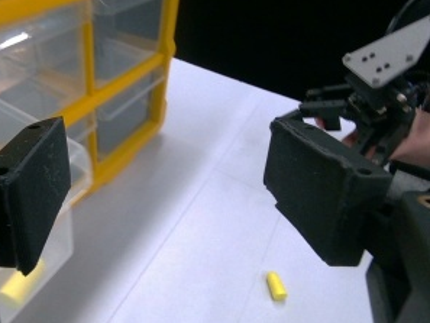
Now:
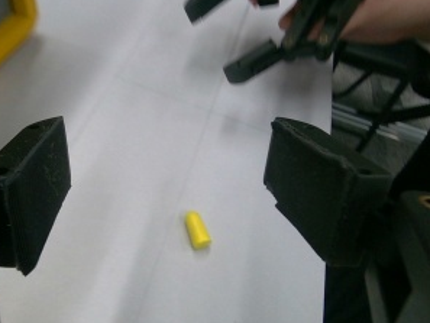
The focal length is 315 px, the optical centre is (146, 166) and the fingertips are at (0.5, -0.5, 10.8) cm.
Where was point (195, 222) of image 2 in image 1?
[274, 279]
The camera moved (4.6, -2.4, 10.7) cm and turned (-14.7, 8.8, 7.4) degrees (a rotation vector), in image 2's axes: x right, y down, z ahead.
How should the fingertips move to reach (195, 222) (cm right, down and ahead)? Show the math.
Same point in image 1: (274, 279)
Lens distortion: small
Without the rotation = (274, 279) rotated by (14.7, -8.8, -7.4) degrees = (223, 178)
Shift in y = 178 - 222 = -44 px
Pixels from centre = 178 - 166 = 12 px
Depth = (focal length · move down - pixels from centre · move ahead) / shift = (315 · (-2.4) - 12 · 10.7) / (-44) = (-756 - 128.4) / (-44) = -884.4 / (-44) = 20.1 cm
Right of the camera = (x - centre x) · depth / focal length = (195 - 146) · 20.1 / 315 = 3.1 cm
Down from the camera = (y - centre y) · depth / focal length = (222 - 166) · 20.1 / 315 = 3.6 cm
From the fingertips = (right, down, depth) - fingertips = (3.1, 3.6, 20.1) - (0.5, -0.5, 10.8) = (2.6, 4.1, 9.3) cm
Would closing now pinch that exact spot? no
